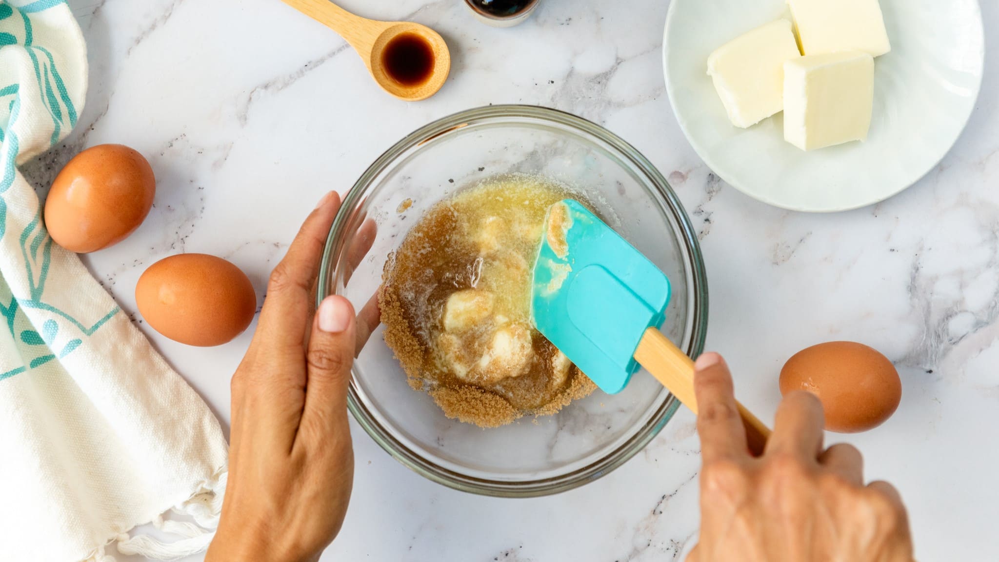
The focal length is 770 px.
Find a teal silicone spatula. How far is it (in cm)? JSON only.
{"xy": [610, 309], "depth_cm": 36.1}
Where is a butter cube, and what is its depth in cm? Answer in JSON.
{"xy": [753, 72], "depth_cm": 38.6}
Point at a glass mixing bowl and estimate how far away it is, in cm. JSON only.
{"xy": [454, 171], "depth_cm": 41.2}
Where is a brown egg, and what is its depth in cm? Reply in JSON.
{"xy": [845, 384], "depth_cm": 37.8}
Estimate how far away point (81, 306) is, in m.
0.412
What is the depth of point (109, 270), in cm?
42.2
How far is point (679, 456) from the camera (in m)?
0.416
